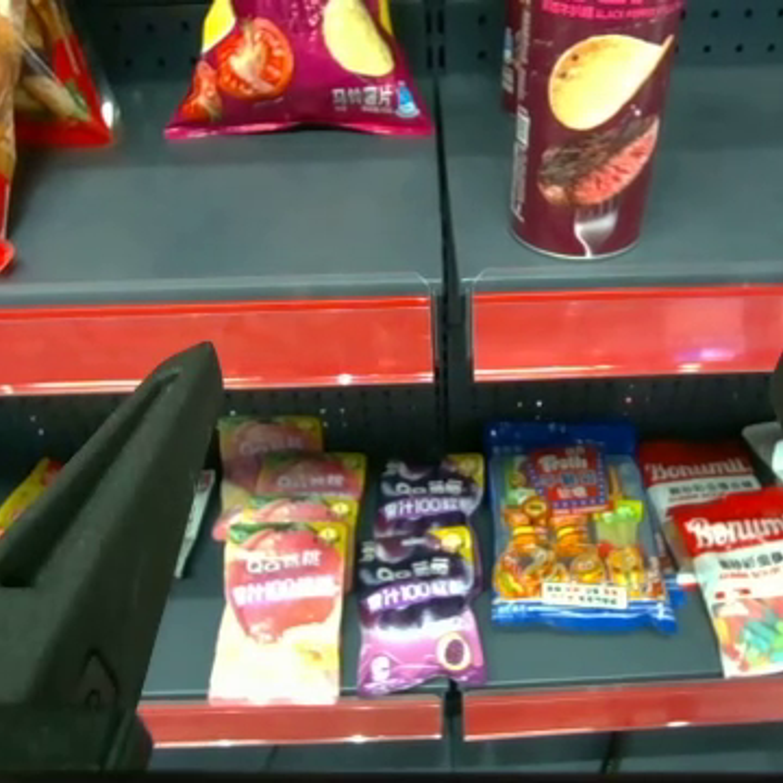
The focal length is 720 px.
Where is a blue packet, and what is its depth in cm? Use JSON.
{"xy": [577, 525], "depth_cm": 67.7}
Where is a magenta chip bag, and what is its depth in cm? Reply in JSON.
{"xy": [296, 55], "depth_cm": 41.9}
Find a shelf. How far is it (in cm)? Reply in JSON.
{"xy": [190, 218], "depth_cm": 37.8}
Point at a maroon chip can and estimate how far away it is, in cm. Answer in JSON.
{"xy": [590, 120], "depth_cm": 29.8}
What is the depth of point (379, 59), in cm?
42.5
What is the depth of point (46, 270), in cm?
33.9
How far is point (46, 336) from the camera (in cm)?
33.0
